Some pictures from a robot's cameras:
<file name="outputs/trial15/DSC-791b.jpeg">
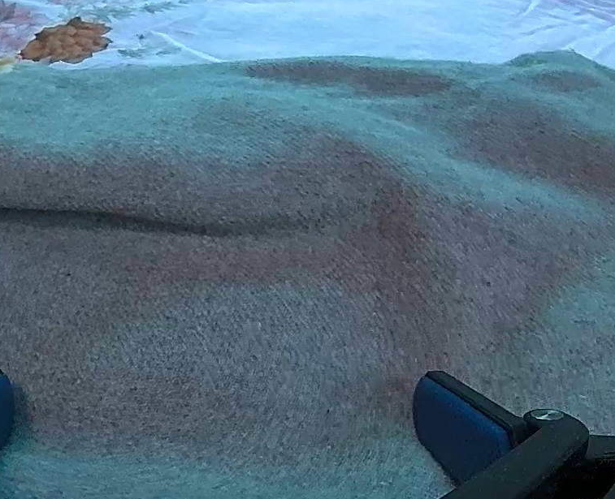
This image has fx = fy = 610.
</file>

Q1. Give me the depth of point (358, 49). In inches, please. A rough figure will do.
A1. About 13in

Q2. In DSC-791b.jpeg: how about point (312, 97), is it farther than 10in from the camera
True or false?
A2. False

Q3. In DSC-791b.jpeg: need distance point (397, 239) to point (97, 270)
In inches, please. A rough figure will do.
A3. About 3in

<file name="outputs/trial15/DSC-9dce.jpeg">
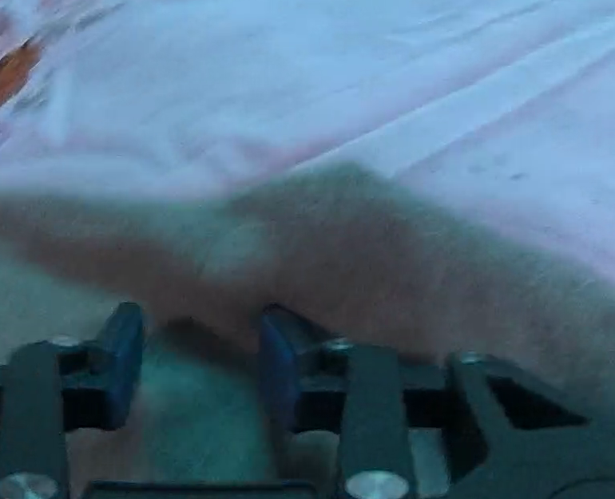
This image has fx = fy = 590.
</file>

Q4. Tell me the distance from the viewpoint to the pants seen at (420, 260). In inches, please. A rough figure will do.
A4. About 6in

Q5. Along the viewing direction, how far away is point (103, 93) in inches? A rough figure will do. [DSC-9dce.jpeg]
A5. About 11in

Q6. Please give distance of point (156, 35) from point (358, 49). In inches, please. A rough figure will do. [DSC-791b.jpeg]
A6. About 5in

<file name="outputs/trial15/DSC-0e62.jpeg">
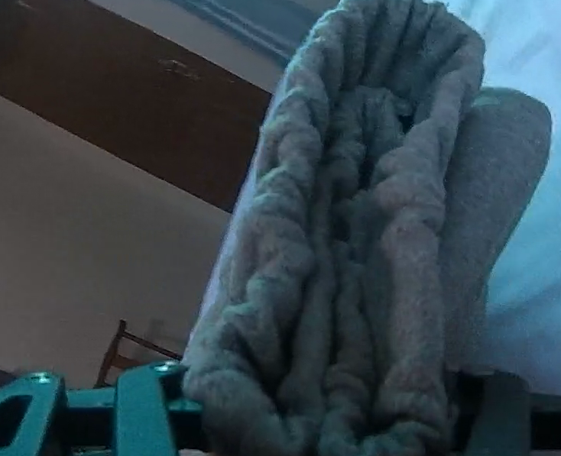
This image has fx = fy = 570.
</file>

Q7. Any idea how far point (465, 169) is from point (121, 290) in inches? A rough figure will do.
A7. About 102in

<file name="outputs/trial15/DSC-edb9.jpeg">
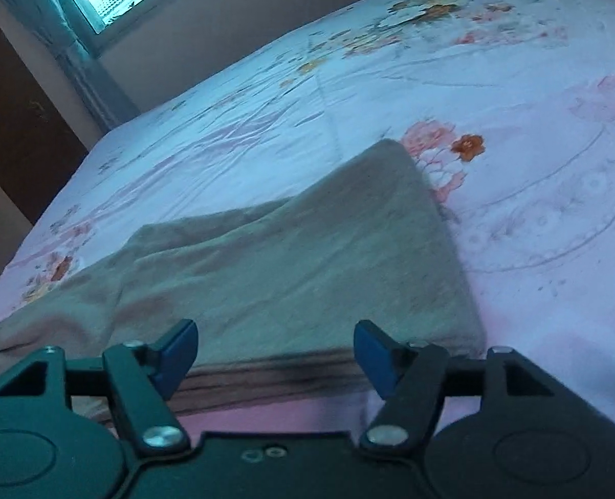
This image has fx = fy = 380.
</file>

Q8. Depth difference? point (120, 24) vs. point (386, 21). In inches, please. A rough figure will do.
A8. About 30in

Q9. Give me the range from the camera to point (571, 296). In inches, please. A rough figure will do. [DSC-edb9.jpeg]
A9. About 6in

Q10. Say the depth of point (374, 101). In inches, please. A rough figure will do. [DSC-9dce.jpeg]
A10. About 8in

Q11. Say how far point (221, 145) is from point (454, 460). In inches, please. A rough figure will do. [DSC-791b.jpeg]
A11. About 4in

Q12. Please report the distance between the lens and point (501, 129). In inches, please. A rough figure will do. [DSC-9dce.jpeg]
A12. About 7in

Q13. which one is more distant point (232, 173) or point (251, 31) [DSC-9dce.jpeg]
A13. Point (251, 31)

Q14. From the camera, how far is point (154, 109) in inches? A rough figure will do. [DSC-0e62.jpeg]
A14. About 96in

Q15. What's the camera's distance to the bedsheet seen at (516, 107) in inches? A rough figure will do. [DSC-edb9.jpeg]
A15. About 11in

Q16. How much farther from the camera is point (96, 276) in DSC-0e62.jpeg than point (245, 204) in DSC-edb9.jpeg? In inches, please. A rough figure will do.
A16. 85in

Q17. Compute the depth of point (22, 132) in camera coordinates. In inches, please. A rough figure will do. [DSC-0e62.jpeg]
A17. About 104in

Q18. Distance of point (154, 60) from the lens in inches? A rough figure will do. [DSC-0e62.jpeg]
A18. About 87in

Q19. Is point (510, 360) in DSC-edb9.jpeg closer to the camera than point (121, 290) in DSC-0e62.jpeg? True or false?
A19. True

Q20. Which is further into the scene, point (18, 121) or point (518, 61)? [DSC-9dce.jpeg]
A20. Point (18, 121)

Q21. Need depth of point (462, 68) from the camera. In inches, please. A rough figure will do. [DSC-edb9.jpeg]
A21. About 15in

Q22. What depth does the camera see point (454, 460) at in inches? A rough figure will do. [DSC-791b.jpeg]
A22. About 5in

